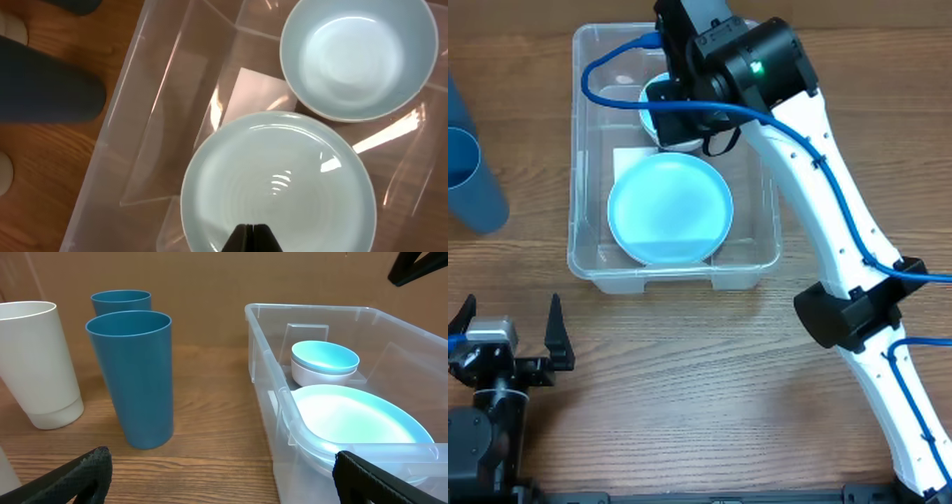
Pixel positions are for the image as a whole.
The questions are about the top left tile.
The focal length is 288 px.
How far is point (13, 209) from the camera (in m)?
0.398
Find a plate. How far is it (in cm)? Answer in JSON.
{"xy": [275, 191], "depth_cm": 28.9}
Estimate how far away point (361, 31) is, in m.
0.254
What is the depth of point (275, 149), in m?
0.281
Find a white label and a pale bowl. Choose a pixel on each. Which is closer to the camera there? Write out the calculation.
White label: at (255, 90), depth: about 31.6 cm
Pale bowl: at (359, 44), depth: about 25.8 cm
Compare the depths: 25.8 < 31.6
Closer to the camera: pale bowl
